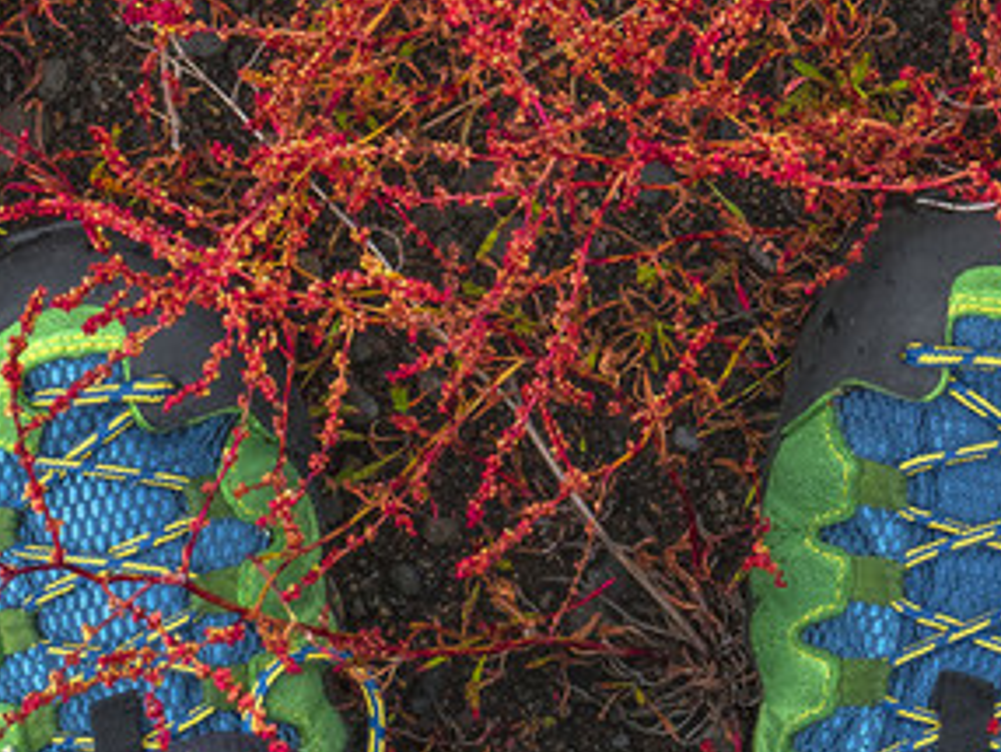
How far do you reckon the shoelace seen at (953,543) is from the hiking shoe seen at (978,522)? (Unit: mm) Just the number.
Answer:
9
